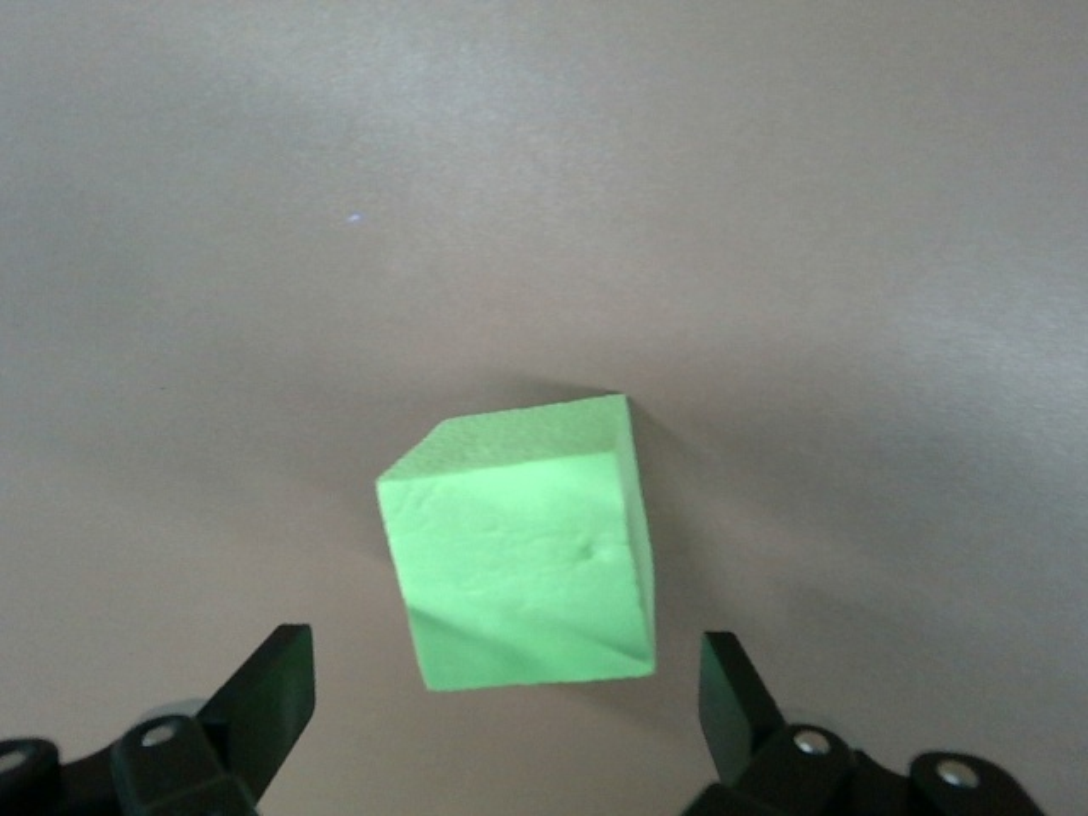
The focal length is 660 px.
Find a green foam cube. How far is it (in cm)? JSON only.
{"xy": [519, 548], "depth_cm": 16.2}
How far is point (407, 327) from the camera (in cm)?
21.4
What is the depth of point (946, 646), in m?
0.212
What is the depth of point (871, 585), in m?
0.211
